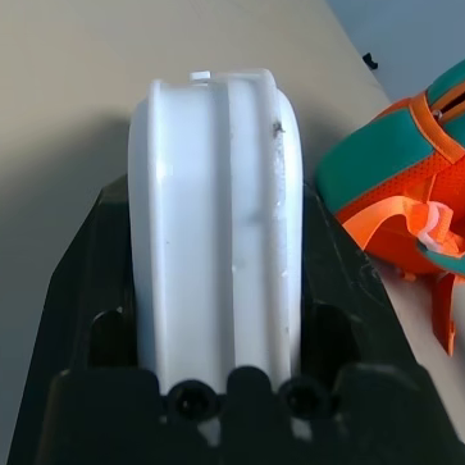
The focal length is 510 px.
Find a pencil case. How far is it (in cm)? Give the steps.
Pixel: (212, 215)
Edges: (131, 231), (301, 231)
Apparent size = 301 − 131 = 170 px
True size ≈ 2.8 cm
Distance from the camera = focal length × true size ÷ apparent size = 510 × 2.8 ÷ 170 = 8.4 cm
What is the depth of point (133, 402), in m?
0.062
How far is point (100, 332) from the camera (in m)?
0.078
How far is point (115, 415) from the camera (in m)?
0.061
